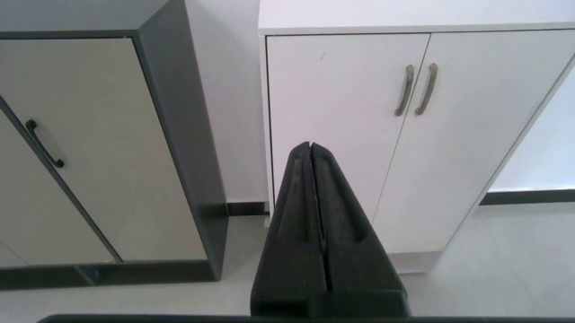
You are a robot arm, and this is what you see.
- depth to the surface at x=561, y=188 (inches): 43.2
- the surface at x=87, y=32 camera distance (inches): 16.1
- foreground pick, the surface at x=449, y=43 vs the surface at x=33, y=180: surface at x=449, y=43
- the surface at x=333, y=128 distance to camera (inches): 21.0
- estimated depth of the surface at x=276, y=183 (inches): 24.0
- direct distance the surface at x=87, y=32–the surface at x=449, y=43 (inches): 20.4
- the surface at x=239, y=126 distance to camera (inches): 33.2
